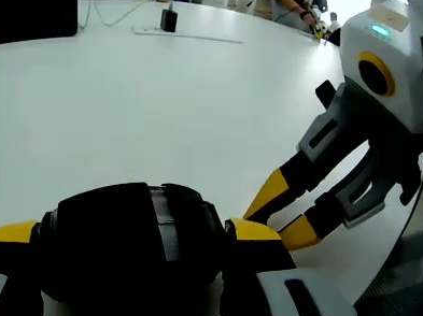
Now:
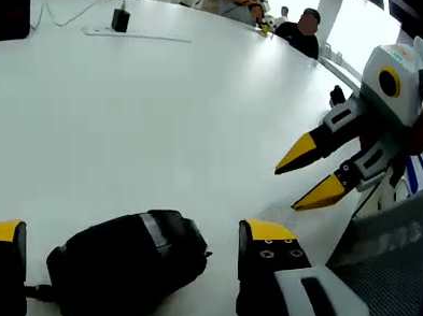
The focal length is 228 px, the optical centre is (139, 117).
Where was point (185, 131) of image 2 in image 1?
[227, 127]
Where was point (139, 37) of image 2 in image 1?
[187, 37]
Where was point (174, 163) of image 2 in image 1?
[211, 158]
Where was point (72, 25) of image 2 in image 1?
[121, 25]
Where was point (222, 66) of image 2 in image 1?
[272, 67]
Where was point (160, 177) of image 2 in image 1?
[193, 170]
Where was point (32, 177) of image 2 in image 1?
[58, 159]
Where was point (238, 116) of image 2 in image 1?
[286, 116]
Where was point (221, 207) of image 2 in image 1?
hidden
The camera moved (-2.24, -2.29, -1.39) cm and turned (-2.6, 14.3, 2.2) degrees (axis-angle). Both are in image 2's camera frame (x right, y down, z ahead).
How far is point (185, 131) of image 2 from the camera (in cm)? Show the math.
Same point in image 1: (227, 127)
Lens distortion: too large to triangulate
Estimated depth: about 30.1 cm
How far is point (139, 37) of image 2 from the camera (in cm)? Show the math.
Same point in image 1: (187, 37)
Lens distortion: too large to triangulate
Estimated depth: about 56.1 cm
